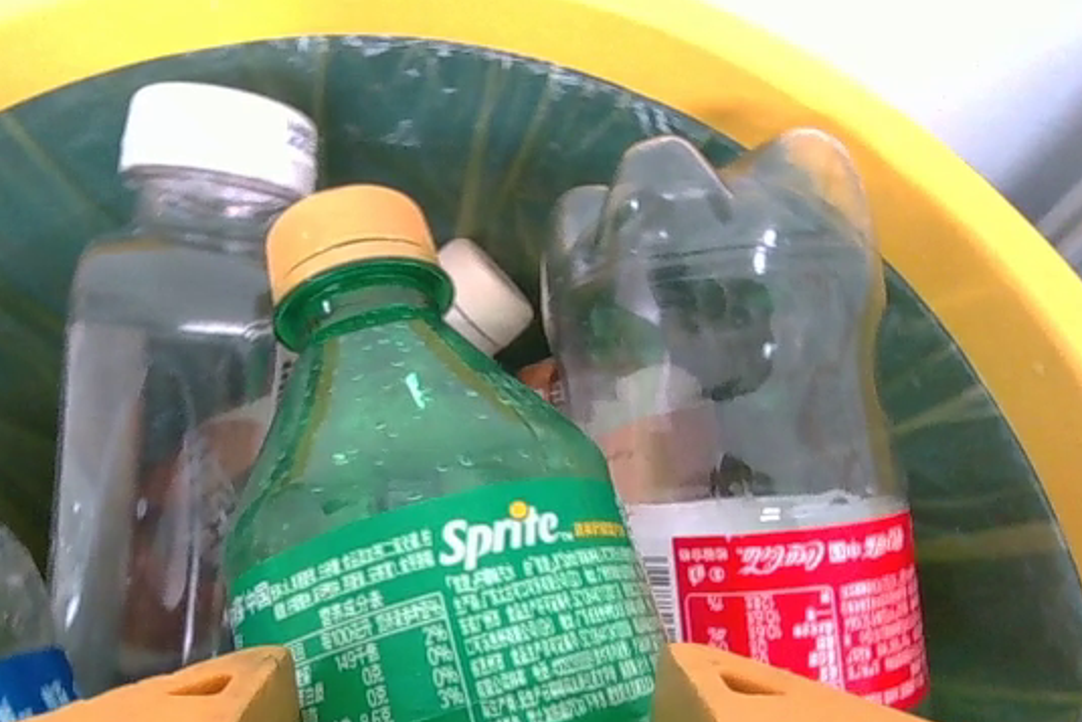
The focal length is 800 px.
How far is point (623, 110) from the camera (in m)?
0.178
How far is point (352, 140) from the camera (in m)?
0.205
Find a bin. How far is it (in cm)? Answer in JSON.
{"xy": [474, 75], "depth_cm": 18.7}
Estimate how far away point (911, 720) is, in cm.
7.2
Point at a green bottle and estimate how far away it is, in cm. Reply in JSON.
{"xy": [429, 543], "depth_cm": 9.3}
